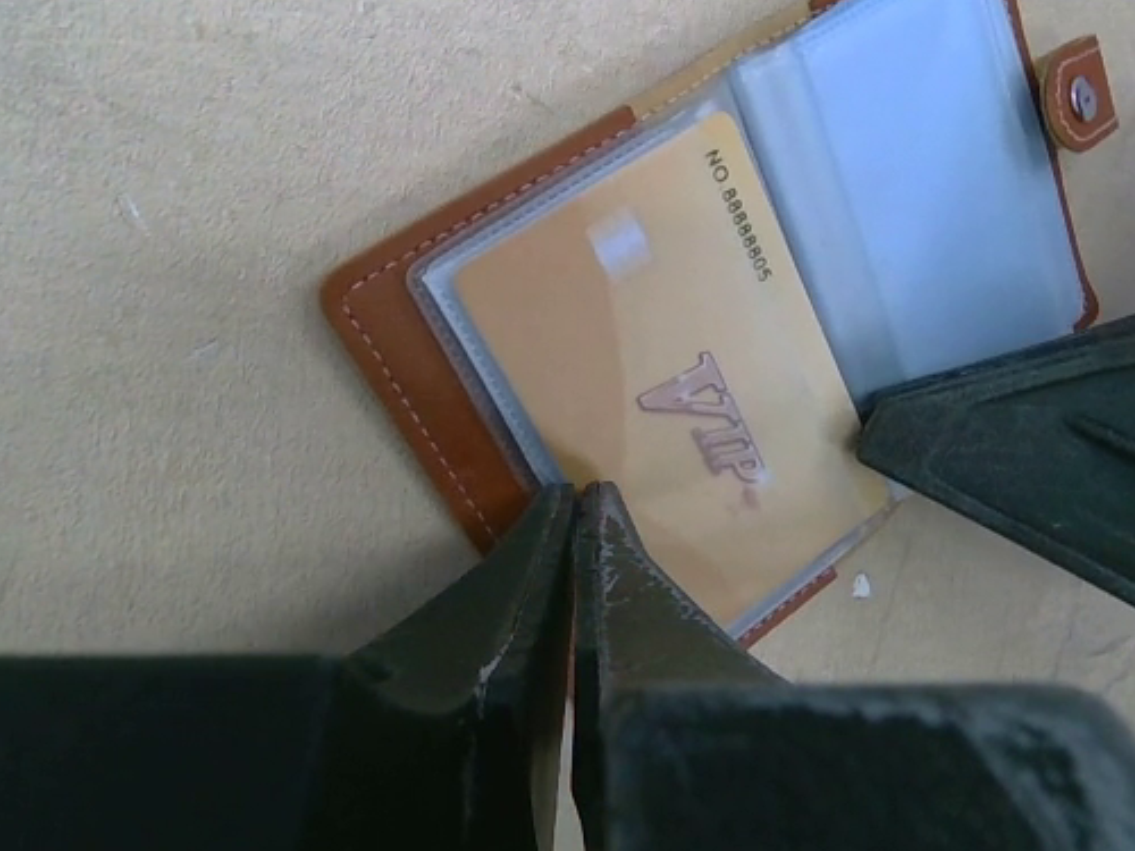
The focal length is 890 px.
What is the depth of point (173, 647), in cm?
12.8
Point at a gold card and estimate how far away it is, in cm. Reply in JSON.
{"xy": [645, 314], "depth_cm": 15.0}
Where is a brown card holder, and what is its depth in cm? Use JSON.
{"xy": [368, 300], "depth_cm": 13.3}
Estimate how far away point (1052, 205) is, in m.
0.194
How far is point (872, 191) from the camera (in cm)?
17.0
